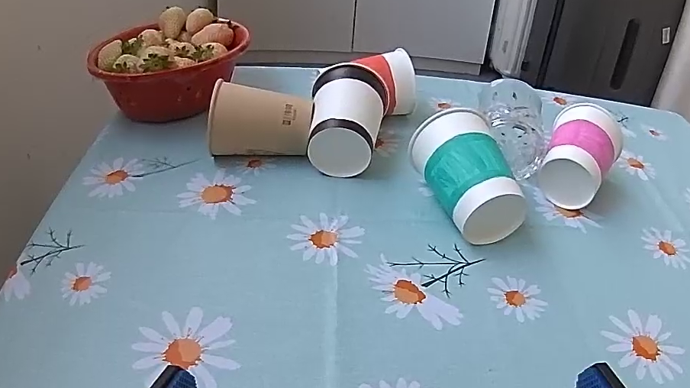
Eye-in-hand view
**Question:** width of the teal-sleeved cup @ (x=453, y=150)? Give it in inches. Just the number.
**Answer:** 2.4

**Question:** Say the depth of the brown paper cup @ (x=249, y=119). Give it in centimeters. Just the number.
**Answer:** 38.2

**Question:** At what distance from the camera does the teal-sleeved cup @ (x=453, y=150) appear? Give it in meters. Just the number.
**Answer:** 0.353

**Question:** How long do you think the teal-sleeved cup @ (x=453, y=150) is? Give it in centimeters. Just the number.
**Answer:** 11.3

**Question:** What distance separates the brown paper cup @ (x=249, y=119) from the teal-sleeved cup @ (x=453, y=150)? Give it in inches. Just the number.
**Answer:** 6.8

